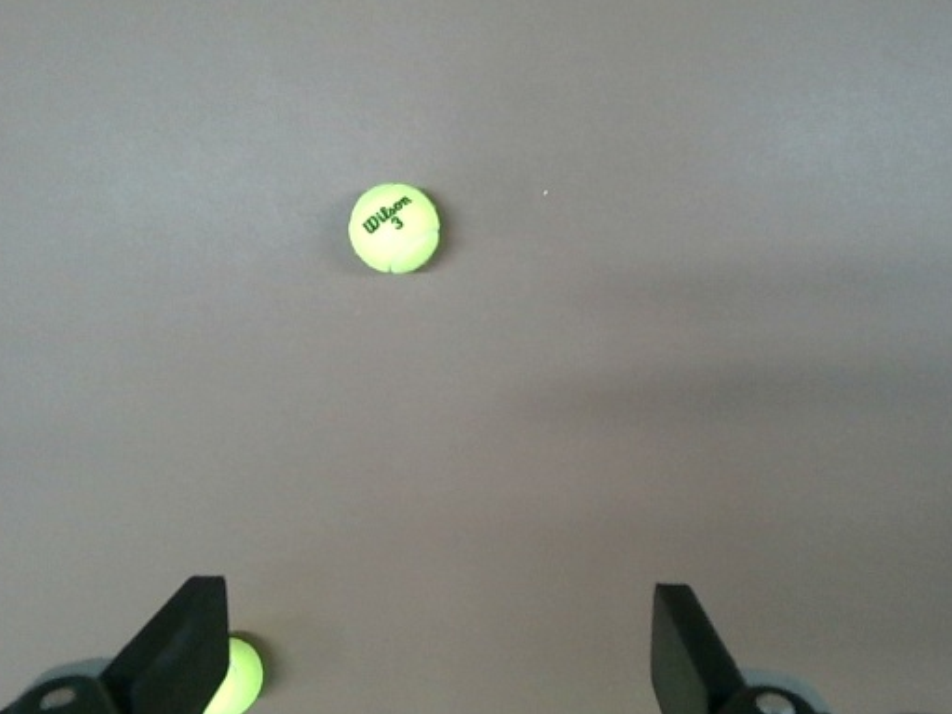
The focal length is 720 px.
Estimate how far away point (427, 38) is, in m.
0.567
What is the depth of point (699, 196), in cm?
58.8
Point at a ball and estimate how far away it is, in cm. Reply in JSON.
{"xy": [395, 220], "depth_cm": 53.4}
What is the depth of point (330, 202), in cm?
58.9
